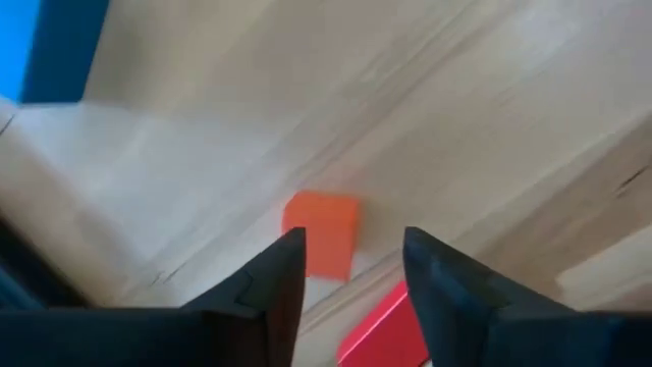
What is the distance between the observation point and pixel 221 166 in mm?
172

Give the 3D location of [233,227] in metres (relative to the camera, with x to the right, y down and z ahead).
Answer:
(-0.051, 0.023, 0.180)

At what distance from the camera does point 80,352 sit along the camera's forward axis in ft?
0.117

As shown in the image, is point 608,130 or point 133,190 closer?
point 608,130

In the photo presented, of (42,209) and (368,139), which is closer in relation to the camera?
(368,139)

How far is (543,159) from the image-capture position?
14.5cm

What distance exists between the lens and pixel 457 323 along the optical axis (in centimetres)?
7.1

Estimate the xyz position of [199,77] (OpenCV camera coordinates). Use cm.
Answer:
(-6.3, -5.3, 16.1)

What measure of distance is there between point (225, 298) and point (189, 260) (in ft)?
0.476

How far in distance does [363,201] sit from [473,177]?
0.052 meters

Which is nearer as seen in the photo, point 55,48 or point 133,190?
point 55,48

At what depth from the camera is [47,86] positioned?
15.8cm

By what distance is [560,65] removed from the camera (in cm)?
13.5

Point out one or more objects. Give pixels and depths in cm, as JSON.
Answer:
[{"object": "red block", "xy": [382, 326], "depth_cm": 17.1}, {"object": "small orange cube", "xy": [321, 234], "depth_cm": 15.5}]

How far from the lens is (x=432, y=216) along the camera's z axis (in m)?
0.160

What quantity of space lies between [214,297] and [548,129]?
0.149m

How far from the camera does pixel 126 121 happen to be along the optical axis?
174 millimetres

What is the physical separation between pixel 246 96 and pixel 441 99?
0.299ft
